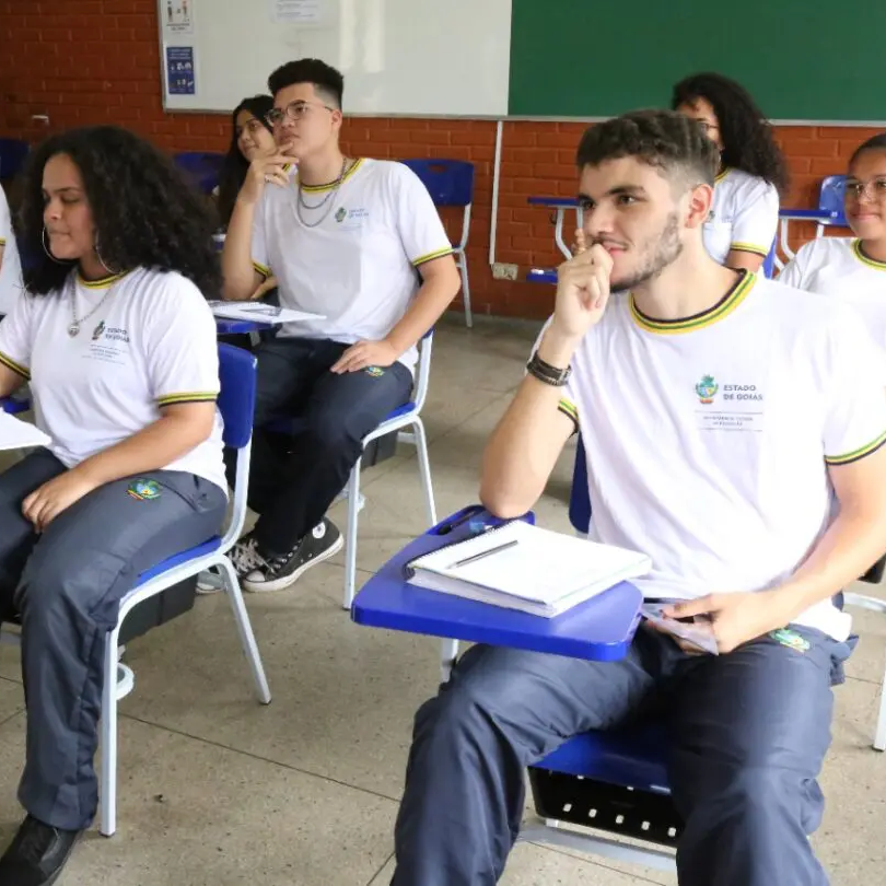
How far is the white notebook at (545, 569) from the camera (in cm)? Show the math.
Edge pixels: (409, 583), (651, 563)
Physical size across the line of sight ≈ 29.4 cm
Size in the image = √((651 - 409)² + (583 - 563)²) = 243 px
Focal length ≈ 1150 px
Depth = focal length × physical size / size in the image = 1150 × 29.4 / 243 = 139.1 cm
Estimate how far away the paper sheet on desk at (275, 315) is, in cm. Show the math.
Edge pixels: (210, 305), (325, 318)
Physical size across the line of sight ≈ 29.8 cm
Size in the image = √((325 - 210)² + (318 - 305)²) = 116 px
Depth = focal length × physical size / size in the image = 1150 × 29.8 / 116 = 295.4 cm
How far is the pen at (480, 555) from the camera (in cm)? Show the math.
Edge pixels: (451, 567), (518, 541)
Physical size across the line of sight ≈ 9.0 cm
Size in the image = √((518 - 451)² + (567 - 541)²) = 72 px
Depth = focal length × physical size / size in the image = 1150 × 9.0 / 72 = 143.8 cm
